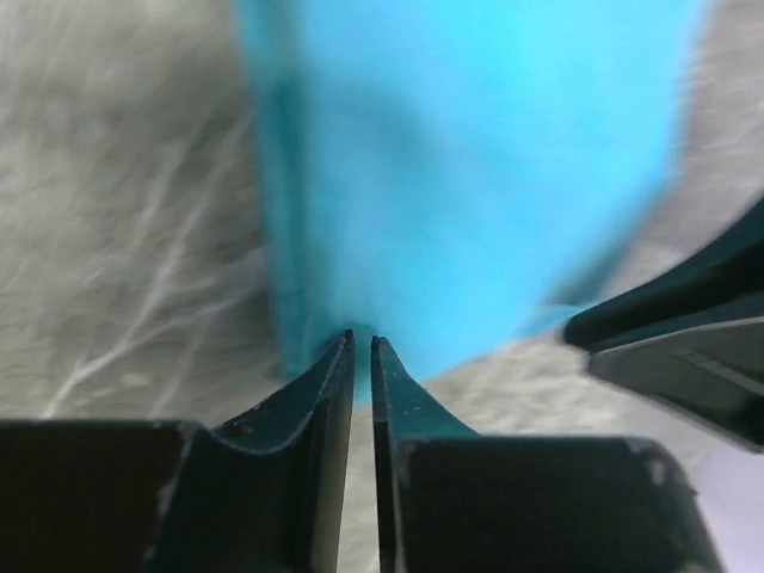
The teal cloth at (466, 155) lies at roughly 17.6 cm from the camera.
In this image, the teal cloth sits on the gripper's right.
